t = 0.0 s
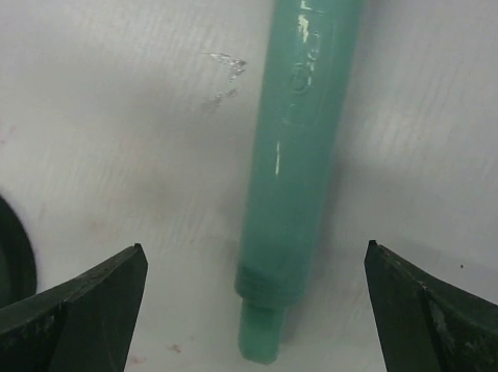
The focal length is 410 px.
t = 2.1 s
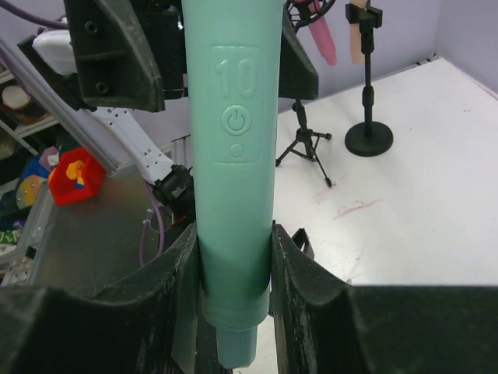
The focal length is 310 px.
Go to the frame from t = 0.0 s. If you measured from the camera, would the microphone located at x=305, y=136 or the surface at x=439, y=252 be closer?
The microphone located at x=305, y=136.
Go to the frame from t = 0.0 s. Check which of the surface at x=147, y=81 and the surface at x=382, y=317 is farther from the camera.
The surface at x=147, y=81.
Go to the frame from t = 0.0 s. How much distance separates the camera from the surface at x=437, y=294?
9.2cm.
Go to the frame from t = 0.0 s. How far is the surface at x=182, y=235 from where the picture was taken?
20.1cm.
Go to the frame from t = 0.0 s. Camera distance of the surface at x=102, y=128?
20.0cm.
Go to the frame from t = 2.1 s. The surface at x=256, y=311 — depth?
13.3cm.
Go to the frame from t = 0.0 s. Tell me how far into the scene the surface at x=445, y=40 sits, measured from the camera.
16.5cm.
